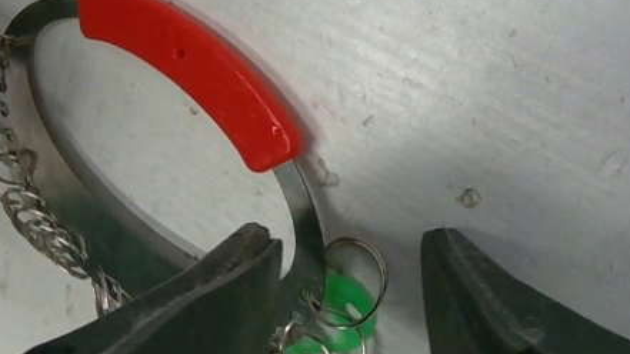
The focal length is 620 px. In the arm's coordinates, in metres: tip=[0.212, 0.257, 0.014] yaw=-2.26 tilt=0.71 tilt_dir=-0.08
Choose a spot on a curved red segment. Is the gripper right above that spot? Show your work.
Curved red segment: pixel (132, 20)
Where the gripper would land: (368, 221)
Gap right in the image: about -0.069 m
Gap up in the image: about 0.048 m
Image right, in the arm's axes = (cos(yaw), sin(yaw)) = (cos(-2.26), sin(-2.26)) = (-0.636, -0.772)
Image up, in the arm's axes = (-sin(yaw), cos(yaw)) = (0.772, -0.636)
Move = gap right * image right + gap up * image up = -0.069 * (-0.636, -0.772) + 0.048 * (0.772, -0.636) = (0.081, 0.023) m
Target = tip + move = (0.212, 0.257) + (0.081, 0.023) = (0.293, 0.280) m
Distance to move = sqrt(0.081^2 + 0.023^2) = 0.084 m
Lined up (within 0.02 m)? 0.084 >= 0.02, so no
